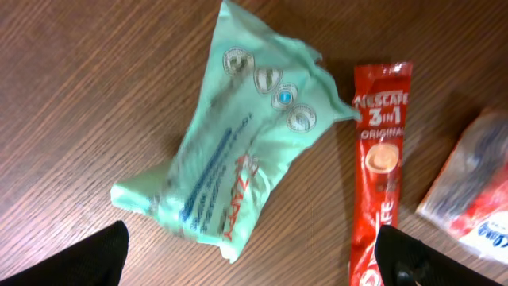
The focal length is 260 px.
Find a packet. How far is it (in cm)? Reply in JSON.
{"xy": [271, 106], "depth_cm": 12.5}
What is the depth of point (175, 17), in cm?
14.0
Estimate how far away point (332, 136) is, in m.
0.153
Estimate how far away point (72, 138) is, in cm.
15.3
